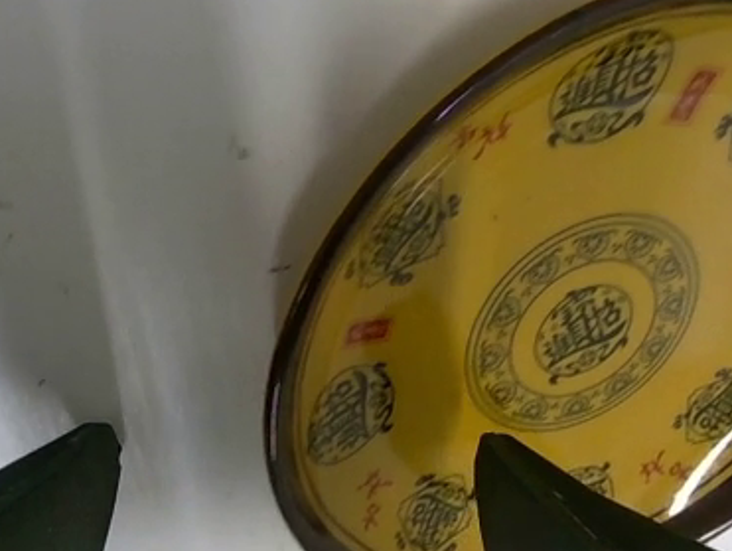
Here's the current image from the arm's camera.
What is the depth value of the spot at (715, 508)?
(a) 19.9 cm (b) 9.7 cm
(a)
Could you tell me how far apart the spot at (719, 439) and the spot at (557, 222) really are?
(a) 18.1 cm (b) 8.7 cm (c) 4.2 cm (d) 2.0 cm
(b)
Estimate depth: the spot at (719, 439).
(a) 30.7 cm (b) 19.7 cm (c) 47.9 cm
(b)
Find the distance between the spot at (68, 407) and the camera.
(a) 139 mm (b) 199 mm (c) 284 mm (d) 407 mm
(a)
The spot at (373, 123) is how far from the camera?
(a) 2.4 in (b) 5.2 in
(b)
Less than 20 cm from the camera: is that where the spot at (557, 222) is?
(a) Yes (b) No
(a)
